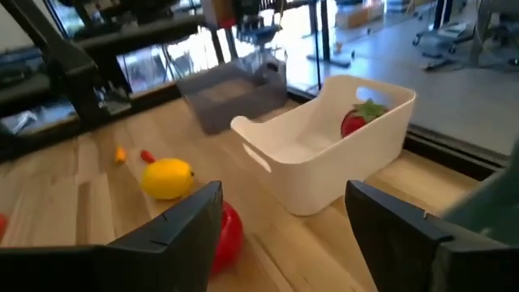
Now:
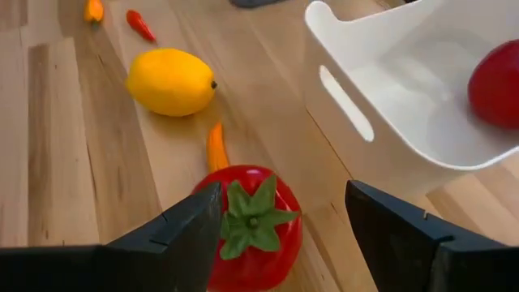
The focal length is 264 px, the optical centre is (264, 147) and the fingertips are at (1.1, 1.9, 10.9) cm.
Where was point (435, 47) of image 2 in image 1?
[328, 127]
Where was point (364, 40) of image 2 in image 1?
[277, 132]
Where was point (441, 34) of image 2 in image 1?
[328, 119]
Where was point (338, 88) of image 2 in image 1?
[251, 151]
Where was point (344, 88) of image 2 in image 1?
[252, 150]
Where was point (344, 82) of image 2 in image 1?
[249, 145]
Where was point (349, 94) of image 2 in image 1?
[253, 150]
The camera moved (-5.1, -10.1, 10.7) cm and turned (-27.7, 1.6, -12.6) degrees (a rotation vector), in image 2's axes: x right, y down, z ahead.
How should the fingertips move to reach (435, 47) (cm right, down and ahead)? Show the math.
In image 1: (328, 127)
Lens distortion: small
Without the rotation = (328, 127) rotated by (27.7, -1.6, 12.6) degrees = (348, 1)
Shift in x = 348 - 435 = -87 px
Pixels from centre = 348 - 264 = 84 px
Depth = (focal length * move right - pixels from centre * move ahead) / shift = (264 * (-5.1) - 84 * 10.7) / (-87) = (-1346.4 - 898.8) / (-87) = -2245.2 / (-87) = 25.8 cm
Right of the camera ≈ 16.9 cm
Down from the camera ≈ -9.9 cm
Offset = (right, down, depth) - fingertips = (16.9, -9.9, 25.8) - (1.1, 1.9, 10.9) = (15.8, -11.8, 14.9) cm
Would closing now pinch that exact spot? no
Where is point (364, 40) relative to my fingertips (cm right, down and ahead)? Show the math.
In image 1: (277, 132)
Lens distortion: small
Without the rotation = (277, 132) rotated by (27.7, -1.6, 12.6) degrees = (290, -7)
Shift in x = 290 - 364 = -74 px
Pixels from centre = 290 - 264 = 26 px
Depth = (focal length * move right - pixels from centre * move ahead) / shift = (264 * (-5.1) - 26 * 10.7) / (-74) = (-1346.4 - 278.2) / (-74) = -1624.6 / (-74) = 22.0 cm
Right of the camera = (x - centre x) * depth / focal length = (364 - 264) * 22.0 / 264 = 8.3 cm
Down from the camera = (y - centre y) * depth / focal length = (40 - 147) * 22.0 / 264 = -8.9 cm
Offset = (right, down, depth) - fingertips = (8.3, -8.9, 22.0) - (1.1, 1.9, 10.9) = (7.2, -10.8, 11.1) cm
Would closing now pinch that exact spot? no
